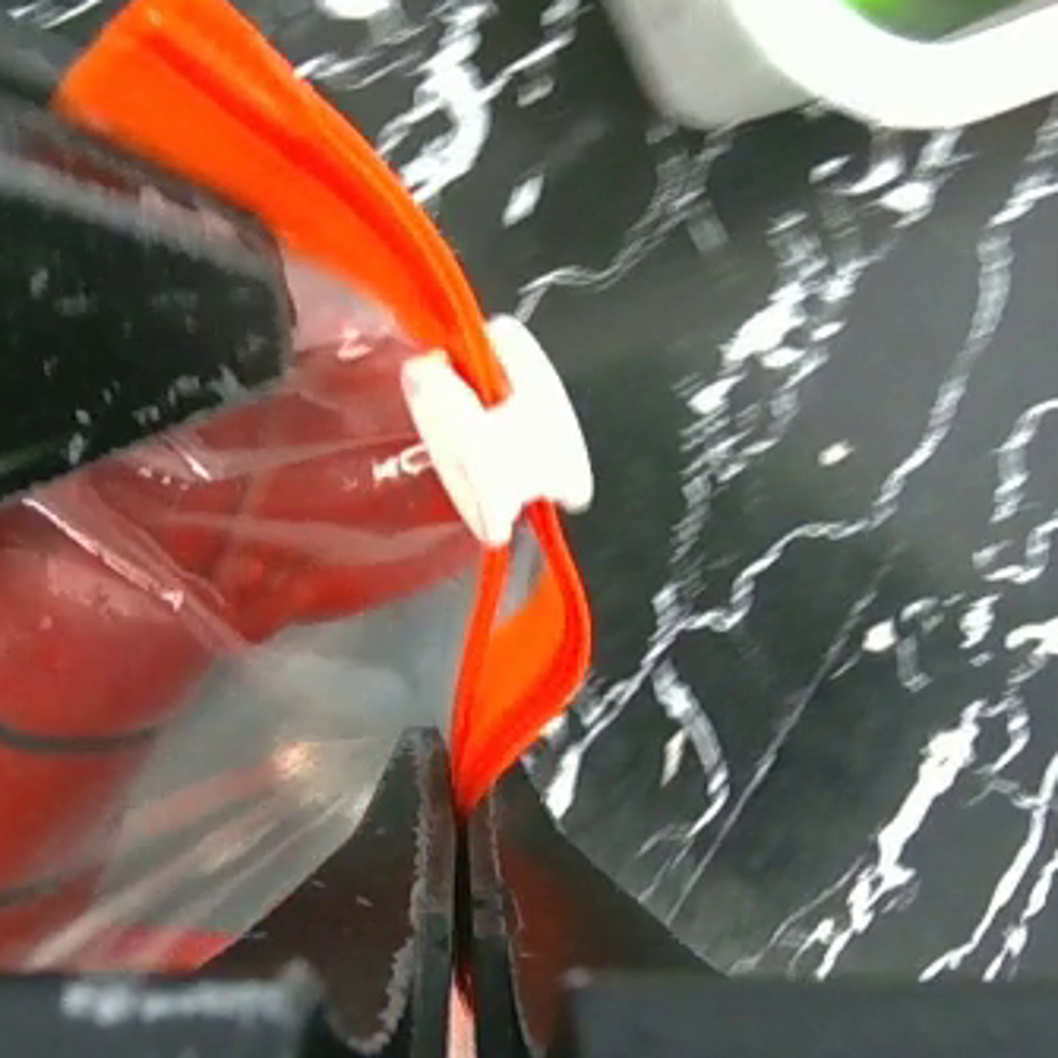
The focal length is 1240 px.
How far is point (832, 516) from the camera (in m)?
0.319
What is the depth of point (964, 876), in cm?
32.4
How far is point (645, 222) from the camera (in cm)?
31.0
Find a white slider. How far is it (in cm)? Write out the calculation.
Location: (510, 456)
Endpoints: (434, 466), (567, 400)
Span in the image = sqrt((567 - 434)**2 + (466 - 400)**2) = 148 px
Physical span ~ 1.2 cm
Depth = focal length * physical span / span in the image = 1240 * 1.2 / 148 = 10.1 cm
